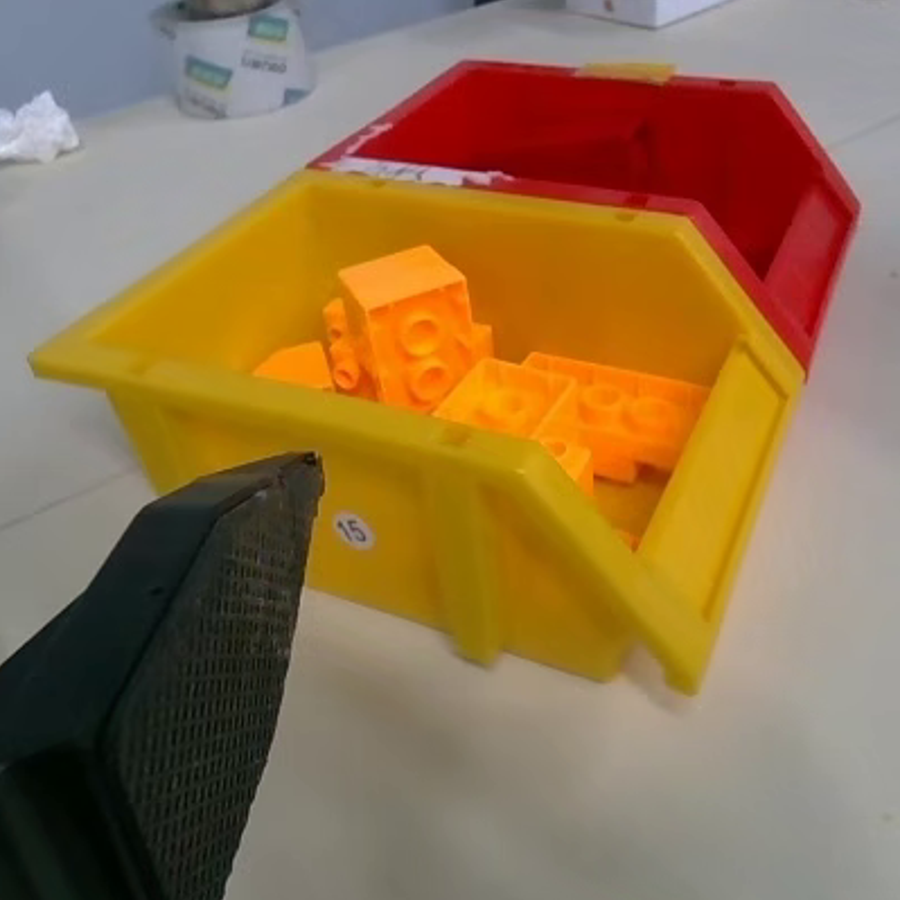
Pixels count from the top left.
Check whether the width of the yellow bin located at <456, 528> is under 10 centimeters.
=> No
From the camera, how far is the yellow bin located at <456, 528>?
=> 7.5 inches
